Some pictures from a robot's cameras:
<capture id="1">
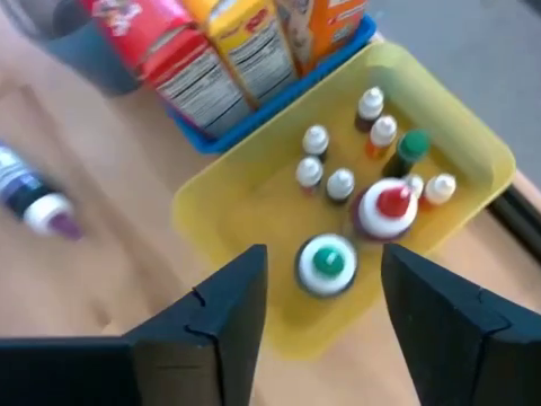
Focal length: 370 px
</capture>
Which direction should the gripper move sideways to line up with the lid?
right

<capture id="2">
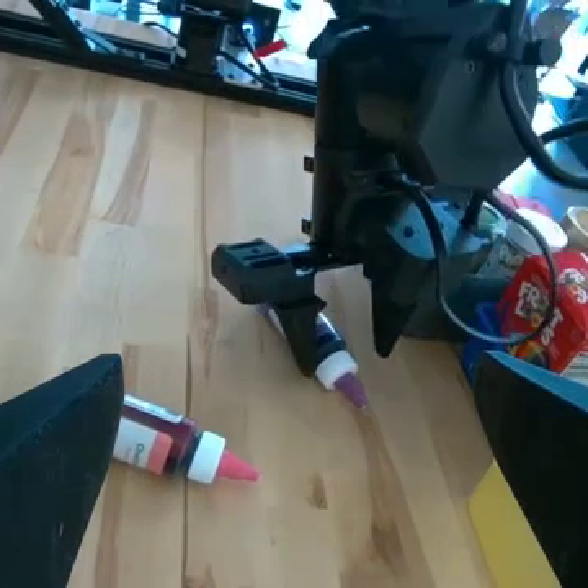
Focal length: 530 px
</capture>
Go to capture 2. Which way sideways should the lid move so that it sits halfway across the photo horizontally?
right

